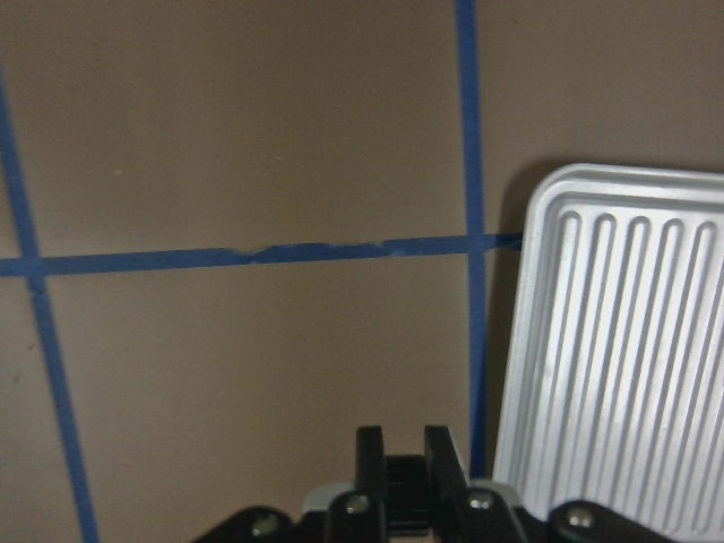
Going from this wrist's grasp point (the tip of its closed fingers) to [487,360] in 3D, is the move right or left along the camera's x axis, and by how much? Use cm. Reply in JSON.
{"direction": "right", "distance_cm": 6.0}

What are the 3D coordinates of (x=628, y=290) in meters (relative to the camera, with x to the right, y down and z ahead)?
(0.151, 0.011, 0.300)

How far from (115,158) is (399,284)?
16.1 centimetres

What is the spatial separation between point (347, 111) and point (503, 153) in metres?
0.085

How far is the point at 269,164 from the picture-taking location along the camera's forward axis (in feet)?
0.895

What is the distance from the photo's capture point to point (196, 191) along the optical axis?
274 millimetres

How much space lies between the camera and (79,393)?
0.296m

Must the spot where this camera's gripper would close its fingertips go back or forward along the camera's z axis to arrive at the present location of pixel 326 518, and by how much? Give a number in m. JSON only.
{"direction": "back", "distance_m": 0.044}

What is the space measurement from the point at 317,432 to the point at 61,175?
0.197 meters

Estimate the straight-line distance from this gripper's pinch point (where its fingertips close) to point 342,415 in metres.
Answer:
0.154

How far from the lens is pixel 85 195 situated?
270 millimetres

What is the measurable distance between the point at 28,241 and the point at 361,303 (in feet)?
0.585

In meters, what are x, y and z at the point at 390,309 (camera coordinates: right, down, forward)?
(0.015, 0.021, 0.295)

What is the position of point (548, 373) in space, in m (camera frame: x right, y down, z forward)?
(0.108, 0.060, 0.310)

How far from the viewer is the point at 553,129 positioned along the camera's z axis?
0.912 ft

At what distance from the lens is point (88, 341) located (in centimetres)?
28.9

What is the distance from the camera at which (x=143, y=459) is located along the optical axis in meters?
0.309

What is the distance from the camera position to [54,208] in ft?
0.890

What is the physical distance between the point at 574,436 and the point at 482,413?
6.0 centimetres

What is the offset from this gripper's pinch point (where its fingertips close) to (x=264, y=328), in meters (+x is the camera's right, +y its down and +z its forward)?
(-0.068, -0.026, 0.134)

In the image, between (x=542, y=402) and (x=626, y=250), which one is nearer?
(x=626, y=250)

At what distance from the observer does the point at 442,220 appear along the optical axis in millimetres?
285

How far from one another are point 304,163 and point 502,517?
0.676ft

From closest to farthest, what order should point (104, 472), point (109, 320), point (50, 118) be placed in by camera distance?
point (50, 118), point (109, 320), point (104, 472)

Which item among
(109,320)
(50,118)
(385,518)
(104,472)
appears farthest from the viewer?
(104,472)

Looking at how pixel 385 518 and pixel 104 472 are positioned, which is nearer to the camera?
pixel 385 518

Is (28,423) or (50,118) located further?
(28,423)
